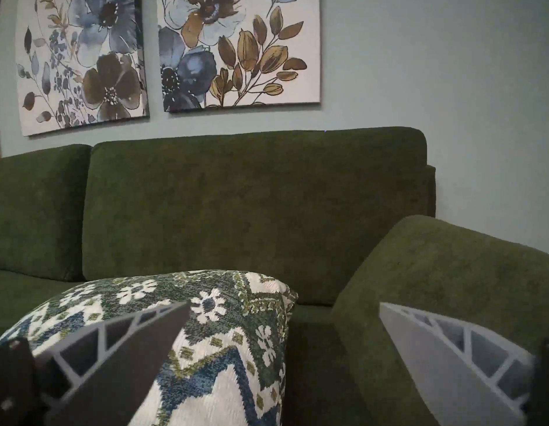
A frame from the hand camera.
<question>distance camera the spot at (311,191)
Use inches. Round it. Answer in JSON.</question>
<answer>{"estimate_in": 27}</answer>
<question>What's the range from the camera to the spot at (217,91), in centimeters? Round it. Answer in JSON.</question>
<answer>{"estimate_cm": 106}</answer>
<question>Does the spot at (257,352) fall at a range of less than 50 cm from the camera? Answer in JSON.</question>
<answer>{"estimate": true}</answer>
